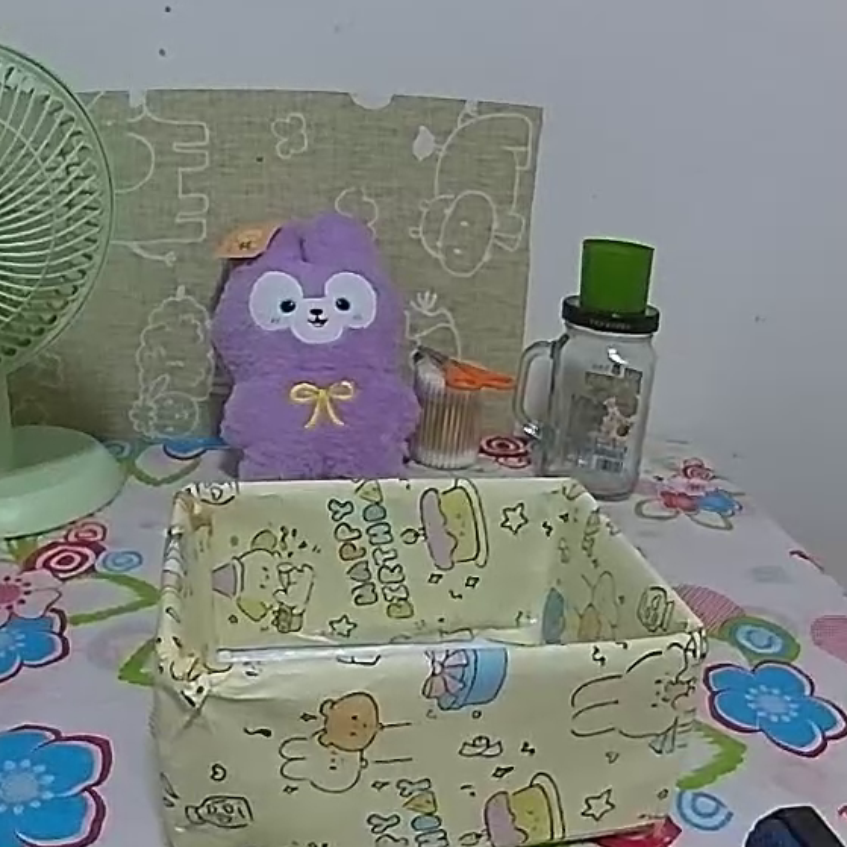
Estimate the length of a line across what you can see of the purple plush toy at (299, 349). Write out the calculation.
Actual size: about 13.3 cm
Opposite edges: (222, 357), (403, 339)
Apparent size = sqrt((403 - 222)^2 + (357 - 339)^2) = 182 px
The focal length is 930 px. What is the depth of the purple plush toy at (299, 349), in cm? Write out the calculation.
Distance = focal length * actual size / apparent size = 930 * 13.3 / 182 = 68.0 cm
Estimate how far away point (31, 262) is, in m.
0.50
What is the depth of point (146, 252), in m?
0.71
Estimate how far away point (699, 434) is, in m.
0.84
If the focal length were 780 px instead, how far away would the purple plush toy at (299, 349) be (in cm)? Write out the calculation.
Distance = focal length * actual size / apparent size = 780 * 13.3 / 182 = 57.0 cm
